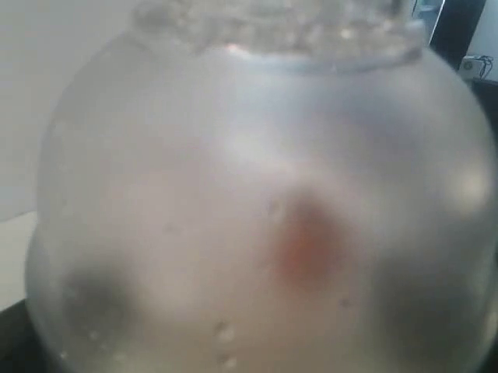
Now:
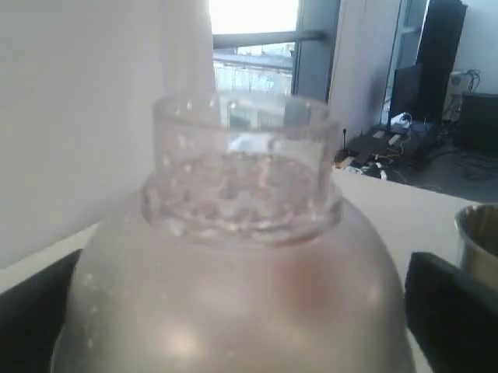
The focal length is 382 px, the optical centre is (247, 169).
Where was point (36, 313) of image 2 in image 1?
on the gripper
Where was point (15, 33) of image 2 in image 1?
out of view
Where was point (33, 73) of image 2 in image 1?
[44, 31]
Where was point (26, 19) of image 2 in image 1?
out of view
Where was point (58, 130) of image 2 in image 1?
[66, 91]
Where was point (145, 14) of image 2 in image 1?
out of view
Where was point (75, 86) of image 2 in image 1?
[85, 47]
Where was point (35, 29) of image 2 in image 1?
out of view
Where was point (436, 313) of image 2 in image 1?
on the gripper
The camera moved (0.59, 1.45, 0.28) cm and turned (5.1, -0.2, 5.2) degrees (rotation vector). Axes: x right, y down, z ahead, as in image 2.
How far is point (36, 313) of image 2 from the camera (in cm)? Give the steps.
Match in image 1: it moves with the camera, so can't triangulate
Depth: about 8.6 cm
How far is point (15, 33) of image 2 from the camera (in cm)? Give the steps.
Match in image 1: out of view, so can't triangulate
Depth: about 37.7 cm
